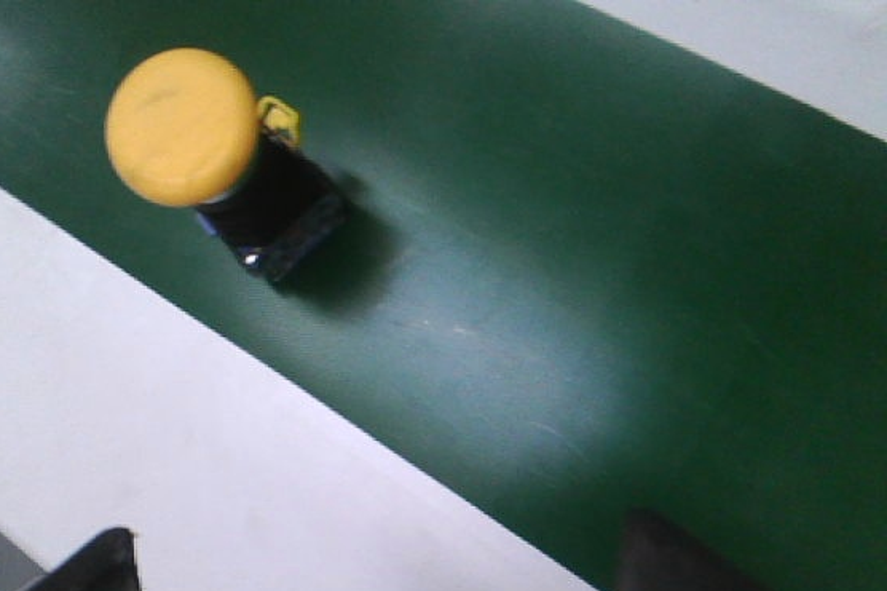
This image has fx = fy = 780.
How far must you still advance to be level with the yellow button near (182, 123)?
Estimated 3.8 inches.
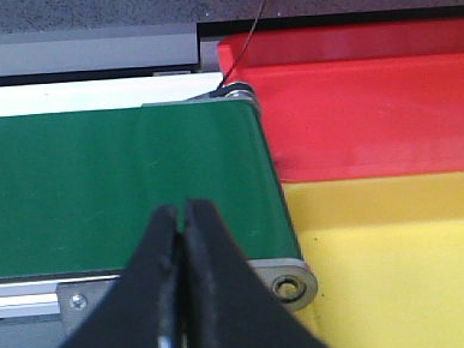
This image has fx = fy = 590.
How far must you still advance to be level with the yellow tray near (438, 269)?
Estimated 7.4 inches.
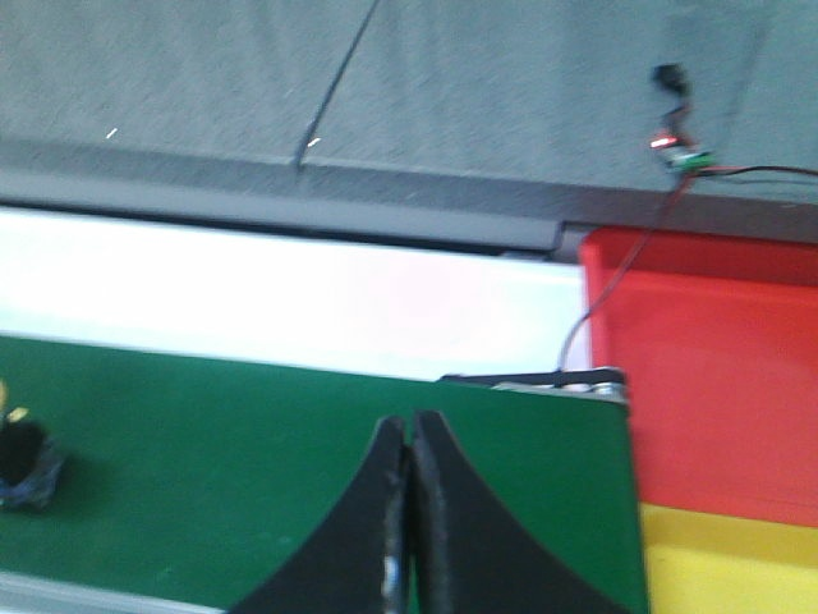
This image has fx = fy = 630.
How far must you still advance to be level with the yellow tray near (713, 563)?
Estimated 8.0 inches.
